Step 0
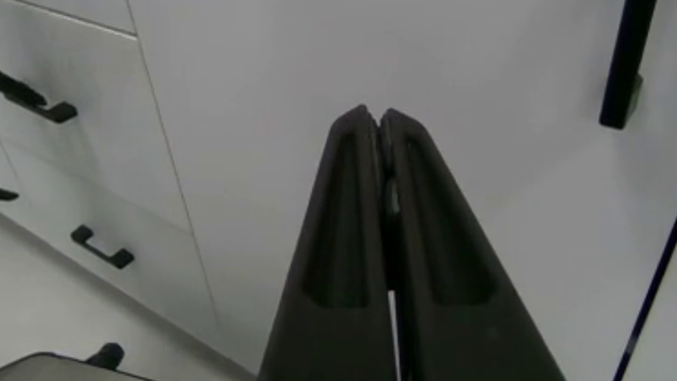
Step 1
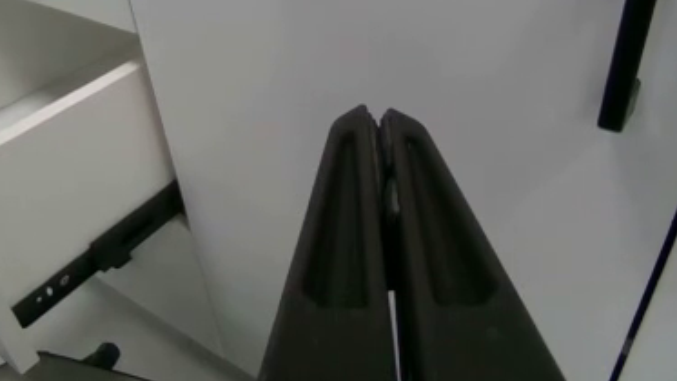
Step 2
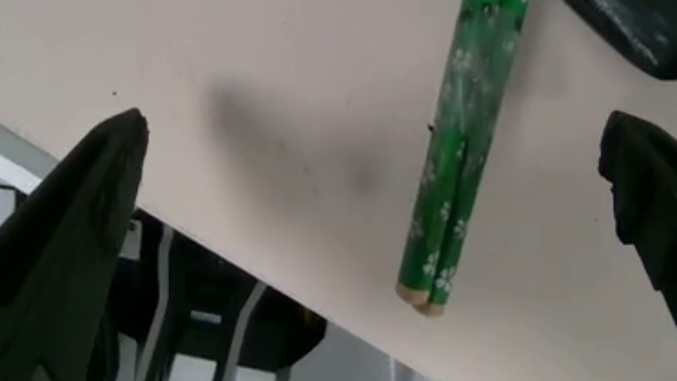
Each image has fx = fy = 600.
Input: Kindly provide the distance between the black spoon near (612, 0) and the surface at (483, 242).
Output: About 7.3 cm, straight-line.
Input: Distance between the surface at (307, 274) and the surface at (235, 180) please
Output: I'd say 3.5 cm.
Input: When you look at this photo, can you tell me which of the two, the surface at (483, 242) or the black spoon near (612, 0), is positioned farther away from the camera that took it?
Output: Looks like the surface at (483, 242).
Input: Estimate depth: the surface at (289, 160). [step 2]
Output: The depth is 16.5 cm.
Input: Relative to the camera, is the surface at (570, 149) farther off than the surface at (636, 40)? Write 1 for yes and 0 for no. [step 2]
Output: 1
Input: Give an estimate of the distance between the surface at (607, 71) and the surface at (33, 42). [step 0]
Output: Roughly 52.6 cm.
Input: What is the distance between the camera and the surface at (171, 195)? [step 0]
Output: 58.4 cm or so.
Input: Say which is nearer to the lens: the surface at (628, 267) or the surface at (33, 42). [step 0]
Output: That's the surface at (628, 267).
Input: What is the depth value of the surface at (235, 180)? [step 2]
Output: 16.8 cm from the camera.
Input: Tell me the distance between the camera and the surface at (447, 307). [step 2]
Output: Maybe 17.7 cm.
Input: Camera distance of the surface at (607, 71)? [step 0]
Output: I'd estimate 26.5 cm.
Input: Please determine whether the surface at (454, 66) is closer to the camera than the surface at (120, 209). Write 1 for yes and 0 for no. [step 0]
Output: 1
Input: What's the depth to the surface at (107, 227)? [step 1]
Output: The camera is 53.6 cm from the surface at (107, 227).
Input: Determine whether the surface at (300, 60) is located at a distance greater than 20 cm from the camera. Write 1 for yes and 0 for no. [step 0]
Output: 1
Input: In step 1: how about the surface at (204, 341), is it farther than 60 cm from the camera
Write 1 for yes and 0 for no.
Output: 1
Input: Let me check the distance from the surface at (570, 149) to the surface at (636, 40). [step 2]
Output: roughly 3.7 cm
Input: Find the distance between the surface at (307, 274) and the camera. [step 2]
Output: Close to 17.6 cm.
